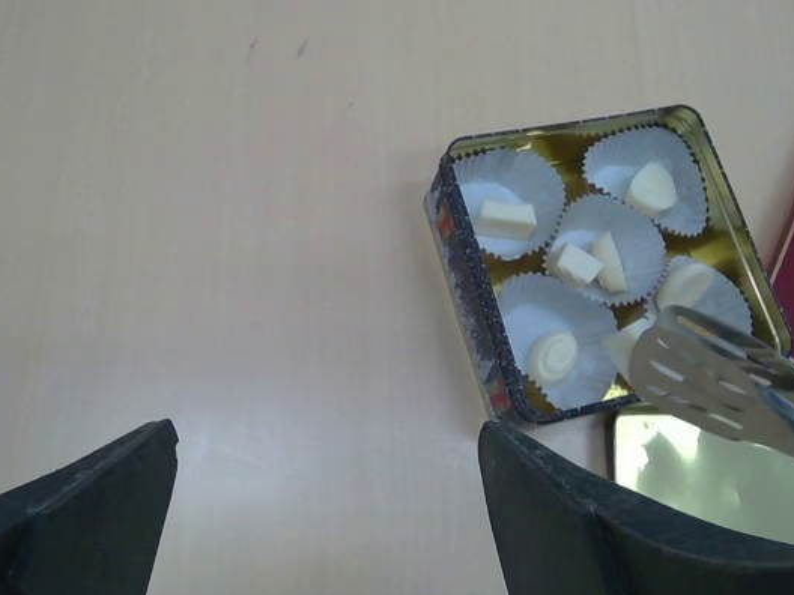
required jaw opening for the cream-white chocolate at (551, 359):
2.6 centimetres.
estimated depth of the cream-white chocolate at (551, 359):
34.8 centimetres.
